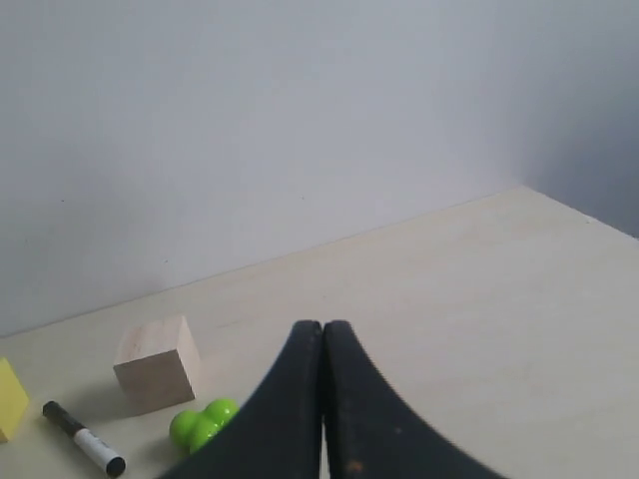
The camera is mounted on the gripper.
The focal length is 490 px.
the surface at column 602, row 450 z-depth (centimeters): 33.2
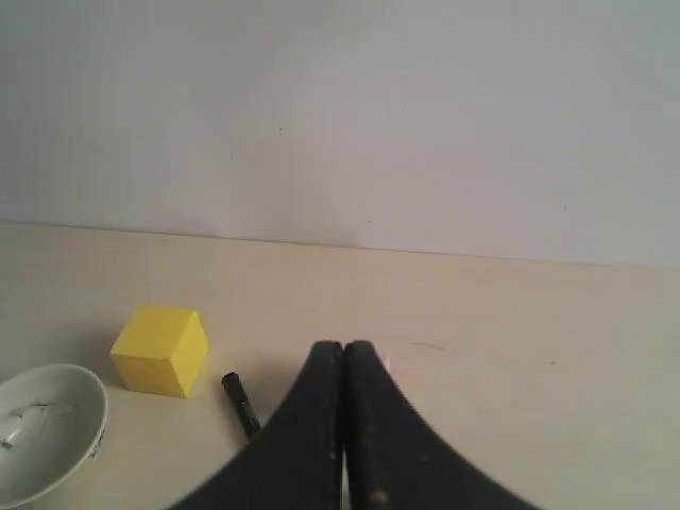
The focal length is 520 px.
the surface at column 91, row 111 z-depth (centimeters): 59.7
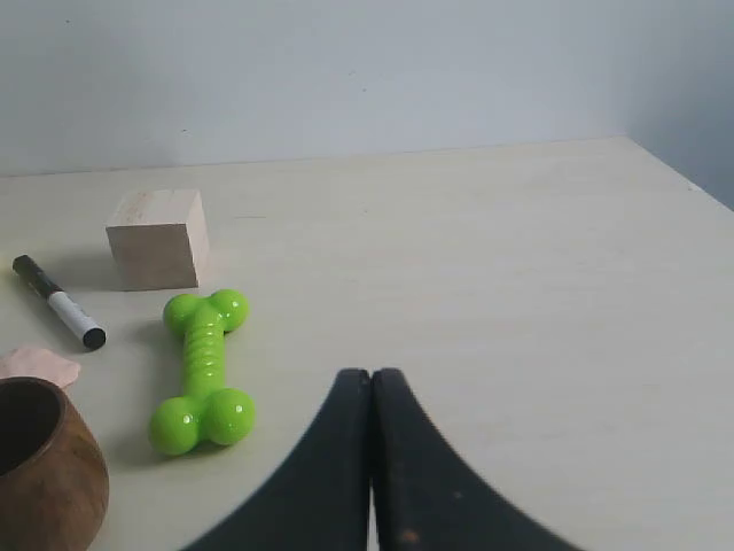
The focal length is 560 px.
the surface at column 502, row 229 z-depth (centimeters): 53.2
